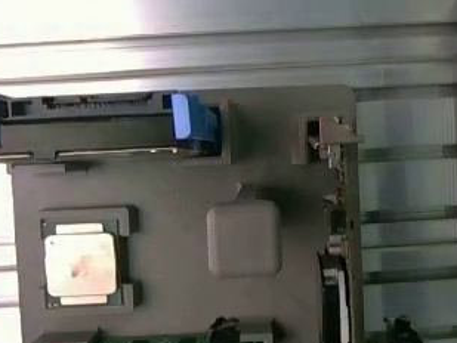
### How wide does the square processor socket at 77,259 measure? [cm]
About 4.2 cm.

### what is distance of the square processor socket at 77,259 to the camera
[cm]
About 35.1 cm.

